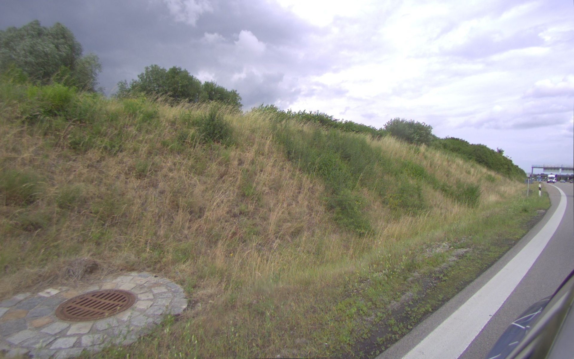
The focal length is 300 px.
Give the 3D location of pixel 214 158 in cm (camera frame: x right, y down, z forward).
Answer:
(-205, -52, 885)

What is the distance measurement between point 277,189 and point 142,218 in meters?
4.28

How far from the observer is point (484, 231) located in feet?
26.7

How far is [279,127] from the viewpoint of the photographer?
12746mm

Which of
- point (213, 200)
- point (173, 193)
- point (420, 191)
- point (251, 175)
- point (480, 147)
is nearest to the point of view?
point (173, 193)

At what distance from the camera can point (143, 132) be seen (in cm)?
820

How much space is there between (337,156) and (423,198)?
4.18m

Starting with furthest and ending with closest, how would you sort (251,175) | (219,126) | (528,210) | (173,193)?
(528,210) → (219,126) → (251,175) → (173,193)

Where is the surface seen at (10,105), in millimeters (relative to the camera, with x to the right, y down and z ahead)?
(-6314, -1584, 6878)

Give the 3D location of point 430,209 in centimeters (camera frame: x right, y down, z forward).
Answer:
(663, 145, 1332)

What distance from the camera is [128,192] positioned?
620 cm

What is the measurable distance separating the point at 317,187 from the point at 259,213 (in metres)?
3.35

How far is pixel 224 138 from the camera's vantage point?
32.8 feet

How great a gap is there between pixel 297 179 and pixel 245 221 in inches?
134

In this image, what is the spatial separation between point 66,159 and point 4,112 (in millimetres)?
2026

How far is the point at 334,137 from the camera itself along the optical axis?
46.2 ft

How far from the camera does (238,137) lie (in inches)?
405

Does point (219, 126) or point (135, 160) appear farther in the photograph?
point (219, 126)

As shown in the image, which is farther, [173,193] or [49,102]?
[49,102]

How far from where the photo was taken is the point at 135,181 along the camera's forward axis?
6598 millimetres

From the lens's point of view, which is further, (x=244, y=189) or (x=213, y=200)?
(x=244, y=189)

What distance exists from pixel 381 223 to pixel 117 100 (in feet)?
30.7

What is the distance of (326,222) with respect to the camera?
8.69 m
